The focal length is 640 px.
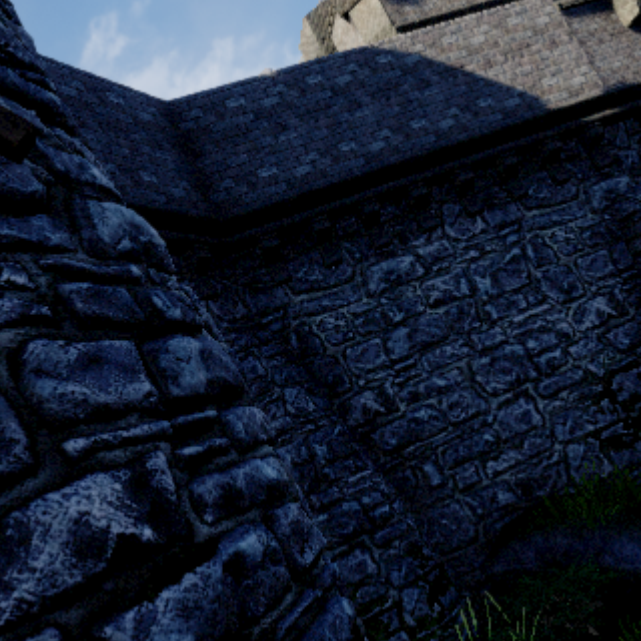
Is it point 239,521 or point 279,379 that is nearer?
point 239,521

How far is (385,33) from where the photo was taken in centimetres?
1863

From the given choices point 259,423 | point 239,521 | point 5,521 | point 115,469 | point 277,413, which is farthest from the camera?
point 277,413

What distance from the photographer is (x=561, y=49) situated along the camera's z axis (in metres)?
13.7

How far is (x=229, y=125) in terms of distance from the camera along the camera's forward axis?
11898 millimetres

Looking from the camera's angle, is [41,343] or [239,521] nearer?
[41,343]

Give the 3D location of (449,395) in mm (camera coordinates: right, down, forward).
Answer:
(2254, 1365, 11324)

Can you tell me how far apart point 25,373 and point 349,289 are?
9154 mm

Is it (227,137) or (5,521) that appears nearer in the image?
(5,521)

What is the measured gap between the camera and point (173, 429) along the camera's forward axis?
341 centimetres

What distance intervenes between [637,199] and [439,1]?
9506 millimetres

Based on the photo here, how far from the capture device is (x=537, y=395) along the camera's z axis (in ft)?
38.0

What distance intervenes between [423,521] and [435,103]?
307 inches

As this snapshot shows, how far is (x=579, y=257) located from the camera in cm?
1269

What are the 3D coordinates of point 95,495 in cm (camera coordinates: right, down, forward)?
(-96, 75, 264)

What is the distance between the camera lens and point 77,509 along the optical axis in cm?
256

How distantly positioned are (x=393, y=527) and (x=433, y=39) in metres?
9.51

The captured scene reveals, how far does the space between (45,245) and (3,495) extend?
1.49 metres

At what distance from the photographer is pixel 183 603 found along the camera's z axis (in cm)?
264

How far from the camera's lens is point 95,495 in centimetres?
264

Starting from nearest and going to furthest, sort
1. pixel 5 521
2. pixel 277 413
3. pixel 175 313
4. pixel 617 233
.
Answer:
1. pixel 5 521
2. pixel 175 313
3. pixel 277 413
4. pixel 617 233

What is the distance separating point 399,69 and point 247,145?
3.44 meters

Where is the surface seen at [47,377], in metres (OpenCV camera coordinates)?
(-1.23, 0.26, 2.80)
